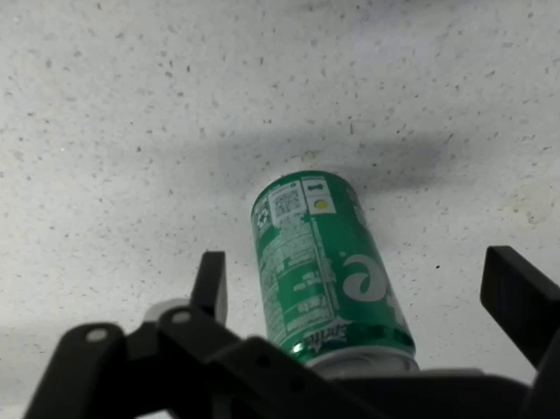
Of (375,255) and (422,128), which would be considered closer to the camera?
(375,255)

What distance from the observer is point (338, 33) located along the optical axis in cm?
19.5

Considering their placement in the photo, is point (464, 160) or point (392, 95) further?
point (464, 160)

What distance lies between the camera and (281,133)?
22.3cm

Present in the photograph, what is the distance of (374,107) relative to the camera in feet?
0.73

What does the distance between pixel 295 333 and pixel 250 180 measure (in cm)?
9.0

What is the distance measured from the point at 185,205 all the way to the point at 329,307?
0.337ft

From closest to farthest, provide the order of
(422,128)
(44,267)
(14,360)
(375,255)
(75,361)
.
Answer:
(75,361)
(375,255)
(422,128)
(44,267)
(14,360)

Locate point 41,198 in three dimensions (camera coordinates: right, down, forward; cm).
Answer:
(-11.6, -0.5, 22.8)

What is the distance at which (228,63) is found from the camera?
0.20 meters

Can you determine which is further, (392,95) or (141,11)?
(392,95)

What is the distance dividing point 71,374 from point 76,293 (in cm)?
20.3

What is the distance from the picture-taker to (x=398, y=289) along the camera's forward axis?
0.32 meters

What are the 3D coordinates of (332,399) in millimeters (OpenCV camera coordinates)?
(9, 31, 79)

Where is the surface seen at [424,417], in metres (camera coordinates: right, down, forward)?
(0.025, 0.036, 0.084)

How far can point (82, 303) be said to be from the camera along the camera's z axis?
0.29 meters

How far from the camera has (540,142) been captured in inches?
9.87

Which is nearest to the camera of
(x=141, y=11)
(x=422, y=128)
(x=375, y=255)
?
(x=141, y=11)

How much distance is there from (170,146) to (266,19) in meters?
0.07

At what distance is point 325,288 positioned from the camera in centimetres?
18.3

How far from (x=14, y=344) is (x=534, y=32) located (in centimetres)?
33.8

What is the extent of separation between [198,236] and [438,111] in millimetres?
138

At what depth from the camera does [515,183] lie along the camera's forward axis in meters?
0.27
